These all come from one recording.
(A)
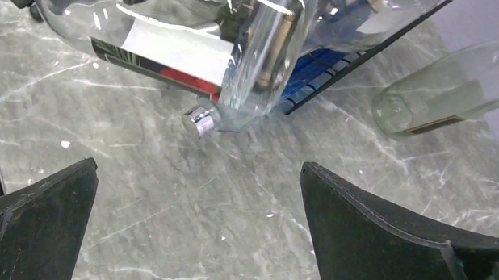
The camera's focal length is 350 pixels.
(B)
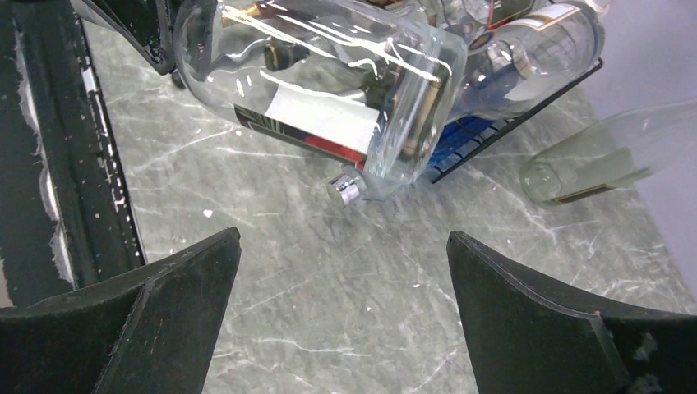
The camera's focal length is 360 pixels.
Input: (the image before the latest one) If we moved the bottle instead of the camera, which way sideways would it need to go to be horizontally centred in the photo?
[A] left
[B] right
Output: [A]
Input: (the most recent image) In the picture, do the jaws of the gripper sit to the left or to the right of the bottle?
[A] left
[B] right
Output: [A]
